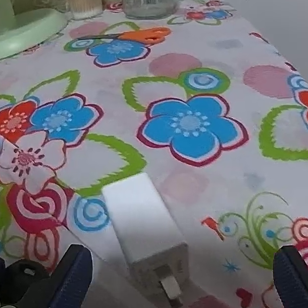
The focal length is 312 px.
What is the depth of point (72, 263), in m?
0.098
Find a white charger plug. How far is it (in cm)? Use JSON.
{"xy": [147, 233], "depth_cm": 11.7}
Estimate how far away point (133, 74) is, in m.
0.291
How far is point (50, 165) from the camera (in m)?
0.210
